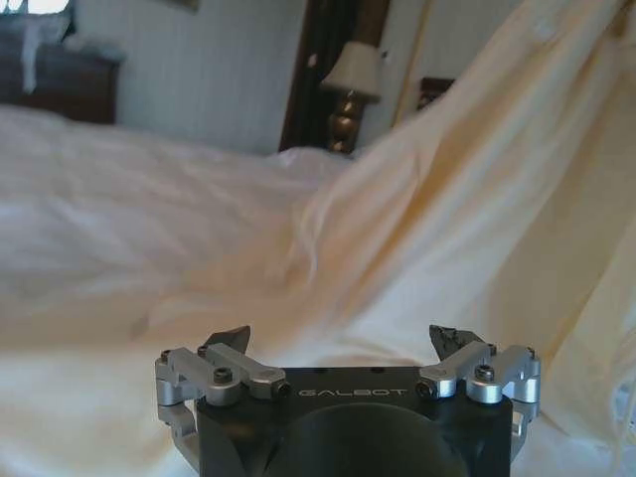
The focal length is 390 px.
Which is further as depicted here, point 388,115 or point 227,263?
point 388,115

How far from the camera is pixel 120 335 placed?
1.190 ft

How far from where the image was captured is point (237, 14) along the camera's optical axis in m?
3.34

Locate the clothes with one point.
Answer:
(468, 218)

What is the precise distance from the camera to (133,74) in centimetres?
309.5

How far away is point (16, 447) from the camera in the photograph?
23.9cm

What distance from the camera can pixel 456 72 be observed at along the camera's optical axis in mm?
2282

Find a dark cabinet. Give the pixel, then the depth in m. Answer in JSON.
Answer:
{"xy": [60, 85], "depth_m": 2.492}

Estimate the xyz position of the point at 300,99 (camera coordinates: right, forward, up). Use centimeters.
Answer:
(-18.8, 377.4, 138.6)

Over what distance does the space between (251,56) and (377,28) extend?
1.26 meters

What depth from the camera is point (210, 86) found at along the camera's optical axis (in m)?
3.45

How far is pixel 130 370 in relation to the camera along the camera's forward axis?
1.055ft

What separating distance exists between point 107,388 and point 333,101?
382.0 centimetres

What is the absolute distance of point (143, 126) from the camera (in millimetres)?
3248

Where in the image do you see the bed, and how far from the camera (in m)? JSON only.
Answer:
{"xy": [119, 199], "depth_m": 0.694}

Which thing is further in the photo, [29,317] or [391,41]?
[391,41]

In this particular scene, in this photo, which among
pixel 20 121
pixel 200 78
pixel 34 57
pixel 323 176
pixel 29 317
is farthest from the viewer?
pixel 200 78

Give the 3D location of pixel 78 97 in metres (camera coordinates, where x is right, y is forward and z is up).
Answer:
(-1.603, 2.569, 0.964)

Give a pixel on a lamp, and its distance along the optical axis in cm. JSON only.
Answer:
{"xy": [351, 85], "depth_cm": 257.2}

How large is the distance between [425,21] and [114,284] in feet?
8.74

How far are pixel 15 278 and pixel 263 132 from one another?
3.66 metres
